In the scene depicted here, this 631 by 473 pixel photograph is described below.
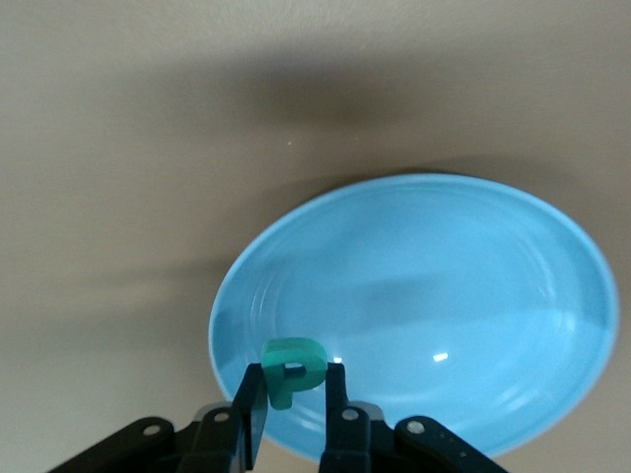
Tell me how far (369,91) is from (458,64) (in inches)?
1.40

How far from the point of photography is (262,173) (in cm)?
17.1

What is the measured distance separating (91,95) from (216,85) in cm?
5.3

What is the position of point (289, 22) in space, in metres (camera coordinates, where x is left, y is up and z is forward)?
(0.011, 0.082, 0.141)

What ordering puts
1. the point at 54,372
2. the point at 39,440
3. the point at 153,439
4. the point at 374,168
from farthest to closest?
the point at 39,440 > the point at 54,372 > the point at 374,168 > the point at 153,439

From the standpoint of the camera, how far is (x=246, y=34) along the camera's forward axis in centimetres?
14.4

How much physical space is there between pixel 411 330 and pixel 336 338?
1.61 inches

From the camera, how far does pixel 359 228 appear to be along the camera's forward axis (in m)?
0.175

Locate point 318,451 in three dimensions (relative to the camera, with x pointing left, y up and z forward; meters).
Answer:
(0.000, -0.131, 0.235)

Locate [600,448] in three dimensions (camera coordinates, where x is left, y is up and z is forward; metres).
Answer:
(-0.195, -0.144, 0.263)

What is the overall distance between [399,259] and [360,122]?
0.067 metres

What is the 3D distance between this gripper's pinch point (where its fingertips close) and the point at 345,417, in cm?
5.3

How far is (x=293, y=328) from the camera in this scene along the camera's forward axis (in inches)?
8.12

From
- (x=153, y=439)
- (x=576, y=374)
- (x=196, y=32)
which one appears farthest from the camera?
(x=576, y=374)

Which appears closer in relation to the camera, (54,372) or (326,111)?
(326,111)

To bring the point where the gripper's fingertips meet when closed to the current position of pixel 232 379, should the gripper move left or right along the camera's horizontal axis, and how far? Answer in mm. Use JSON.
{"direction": "left", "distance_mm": 36}

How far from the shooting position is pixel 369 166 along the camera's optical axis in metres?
0.168

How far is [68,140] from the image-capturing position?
16.5 cm

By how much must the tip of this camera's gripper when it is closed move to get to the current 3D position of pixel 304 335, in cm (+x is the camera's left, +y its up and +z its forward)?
(-0.2, 1.0, 4.5)

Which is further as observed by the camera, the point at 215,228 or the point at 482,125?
the point at 215,228

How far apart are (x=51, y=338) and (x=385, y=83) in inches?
9.11

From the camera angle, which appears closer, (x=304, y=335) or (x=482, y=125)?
(x=482, y=125)

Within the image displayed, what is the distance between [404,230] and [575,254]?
75 mm

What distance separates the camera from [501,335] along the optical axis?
0.673 feet

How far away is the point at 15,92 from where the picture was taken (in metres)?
0.156

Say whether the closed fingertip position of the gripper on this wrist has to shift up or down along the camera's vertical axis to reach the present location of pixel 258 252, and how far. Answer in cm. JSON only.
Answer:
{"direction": "up", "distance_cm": 5.7}

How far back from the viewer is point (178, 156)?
0.550ft
